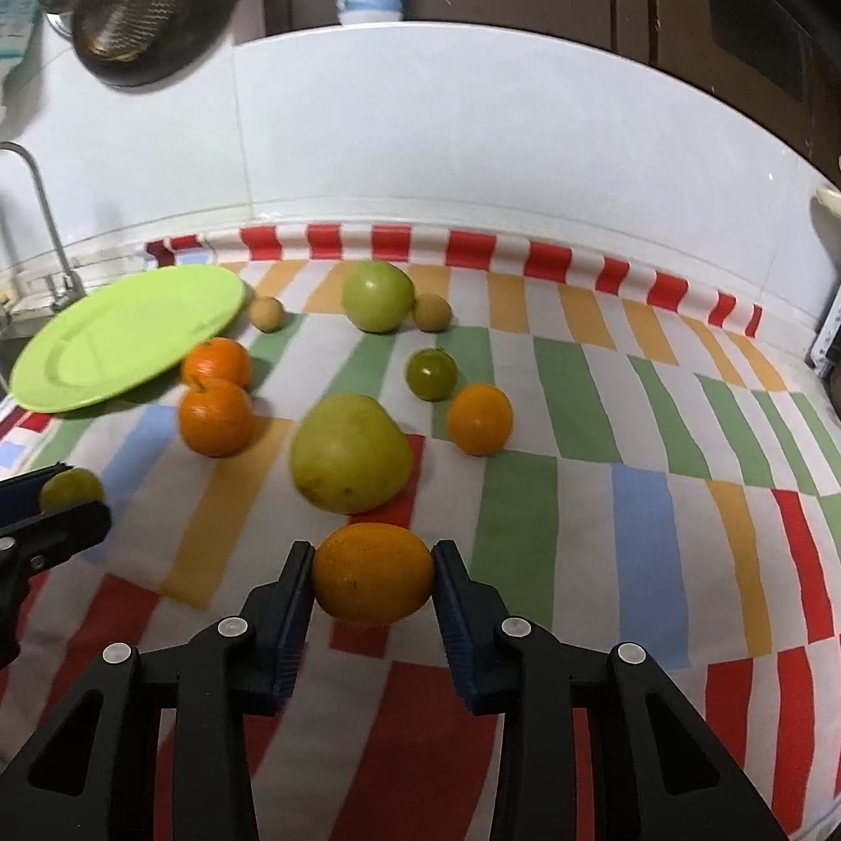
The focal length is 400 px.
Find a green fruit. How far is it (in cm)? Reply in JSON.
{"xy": [74, 486], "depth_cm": 11.8}
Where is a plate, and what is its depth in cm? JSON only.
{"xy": [129, 337], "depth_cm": 27.7}
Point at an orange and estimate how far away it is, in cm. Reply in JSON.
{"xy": [372, 583], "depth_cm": 10.0}
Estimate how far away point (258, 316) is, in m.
0.263
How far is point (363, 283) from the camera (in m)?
0.242
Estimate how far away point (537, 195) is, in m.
0.290
